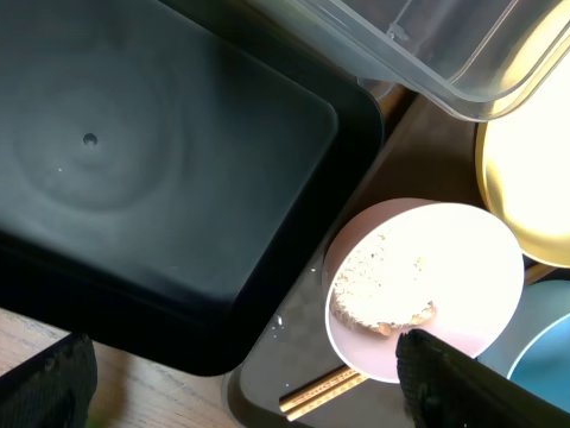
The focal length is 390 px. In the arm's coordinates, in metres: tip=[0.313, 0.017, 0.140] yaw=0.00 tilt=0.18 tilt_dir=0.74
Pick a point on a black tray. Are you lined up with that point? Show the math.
Black tray: pixel (147, 251)
Where the gripper would land: (210, 189)
Offset right in the picture: about -0.040 m
Offset up in the picture: about -0.040 m
Picture right, in the arm's axes = (cos(yaw), sin(yaw)) = (cos(0.00), sin(0.00)) = (1.000, 0.000)
Picture up, in the arm's axes = (-sin(yaw), cos(yaw)) = (0.000, 1.000)
Move = offset right * picture right + offset up * picture up = -0.040 * (1.000, 0.000) + (-0.040) * (0.000, 1.000) = (-0.040, -0.040) m
Target = tip + move = (0.313, 0.017) + (-0.040, -0.040) = (0.273, -0.023) m
Length of the move = sqrt((-0.040)^2 + (-0.040)^2) = 0.057 m
Lined up (within 0.02 m)? 0.057 >= 0.02, so no
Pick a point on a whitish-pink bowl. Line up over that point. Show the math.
Whitish-pink bowl: pixel (467, 244)
Where the gripper would land: (210, 189)
Offset right in the picture: about 0.159 m
Offset up in the picture: about -0.032 m
Picture right, in the arm's axes = (cos(yaw), sin(yaw)) = (cos(0.00), sin(0.00)) = (1.000, 0.000)
Picture up, in the arm's axes = (-sin(yaw), cos(yaw)) = (0.000, 1.000)
Move = offset right * picture right + offset up * picture up = 0.159 * (1.000, 0.000) + (-0.032) * (0.000, 1.000) = (0.159, -0.032) m
Target = tip + move = (0.313, 0.017) + (0.159, -0.032) = (0.472, -0.015) m
Length of the move = sqrt(0.159^2 + (-0.032)^2) = 0.162 m
Lined up to begin with (within 0.02 m)? 0.162 >= 0.02, so no
